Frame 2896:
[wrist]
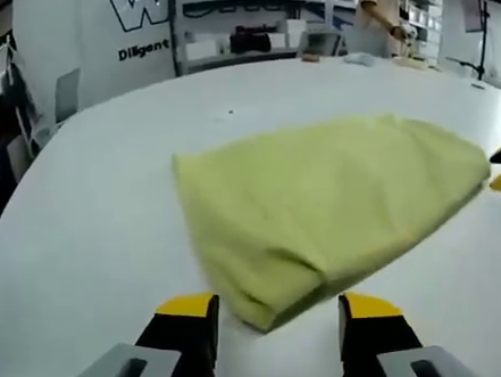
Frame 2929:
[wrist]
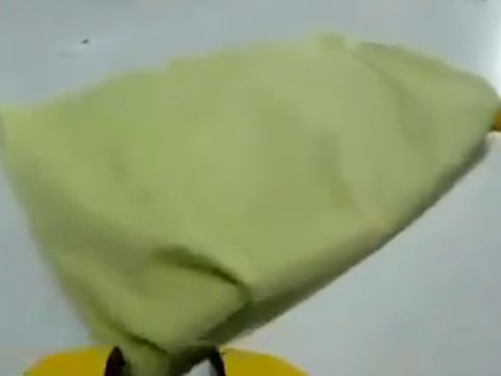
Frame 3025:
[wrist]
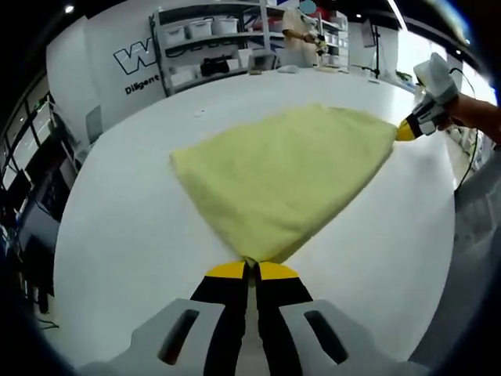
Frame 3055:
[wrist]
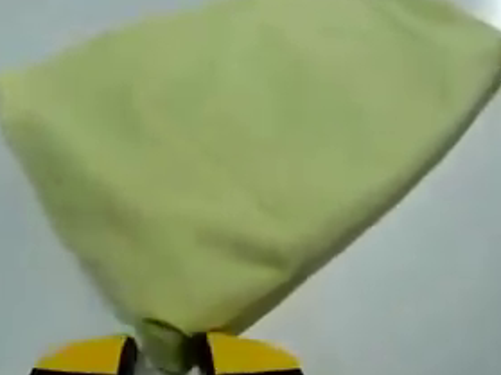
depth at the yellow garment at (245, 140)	18 centimeters.
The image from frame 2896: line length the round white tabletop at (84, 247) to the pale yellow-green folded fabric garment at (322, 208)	22 centimeters.
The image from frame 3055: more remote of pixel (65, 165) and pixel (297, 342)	Pixel (65, 165).
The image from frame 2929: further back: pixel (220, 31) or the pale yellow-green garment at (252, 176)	Pixel (220, 31).
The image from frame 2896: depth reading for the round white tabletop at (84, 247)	19 centimeters.
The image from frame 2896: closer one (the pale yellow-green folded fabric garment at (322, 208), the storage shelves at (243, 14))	The pale yellow-green folded fabric garment.
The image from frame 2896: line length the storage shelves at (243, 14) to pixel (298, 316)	287 centimeters.
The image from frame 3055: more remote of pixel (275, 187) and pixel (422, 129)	Pixel (422, 129).
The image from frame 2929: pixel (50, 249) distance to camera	15 centimeters.
